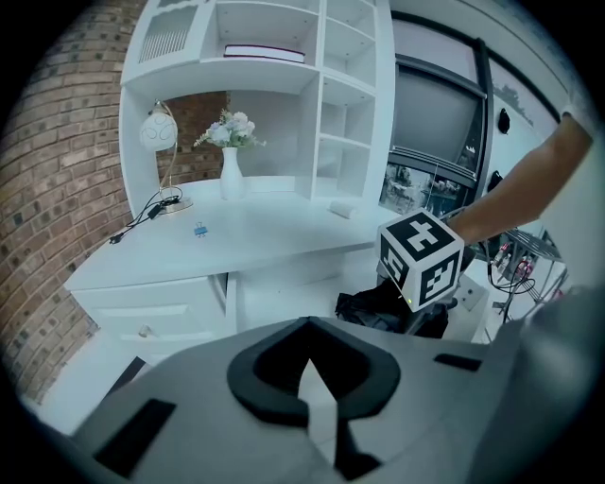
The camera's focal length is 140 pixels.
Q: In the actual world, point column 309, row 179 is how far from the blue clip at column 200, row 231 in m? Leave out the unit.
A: 0.436
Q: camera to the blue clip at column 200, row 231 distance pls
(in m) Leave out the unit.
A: 0.260
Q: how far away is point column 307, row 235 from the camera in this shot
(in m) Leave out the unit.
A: 0.272
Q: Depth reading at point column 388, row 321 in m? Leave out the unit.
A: 0.170
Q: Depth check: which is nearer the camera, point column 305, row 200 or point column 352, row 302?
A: point column 352, row 302
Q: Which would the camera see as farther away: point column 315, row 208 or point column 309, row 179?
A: point column 309, row 179
